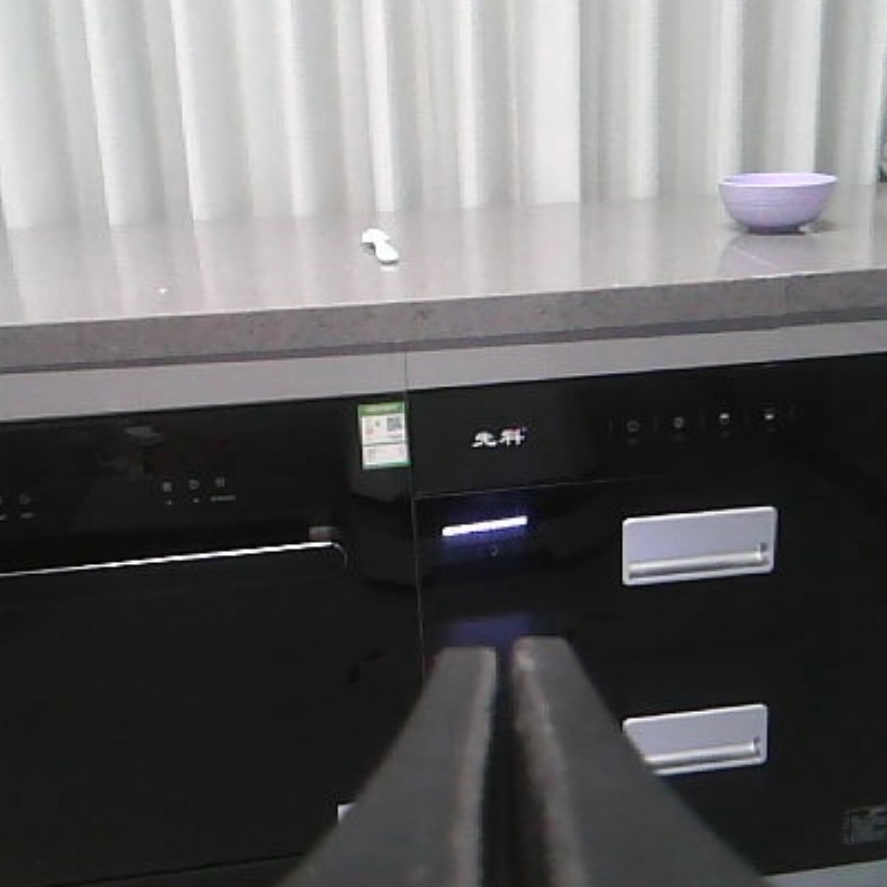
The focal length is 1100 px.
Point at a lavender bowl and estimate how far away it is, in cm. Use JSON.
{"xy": [759, 198], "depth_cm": 129.4}
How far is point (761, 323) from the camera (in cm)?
107.7
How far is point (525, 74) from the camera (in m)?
1.63
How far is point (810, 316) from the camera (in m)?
1.08
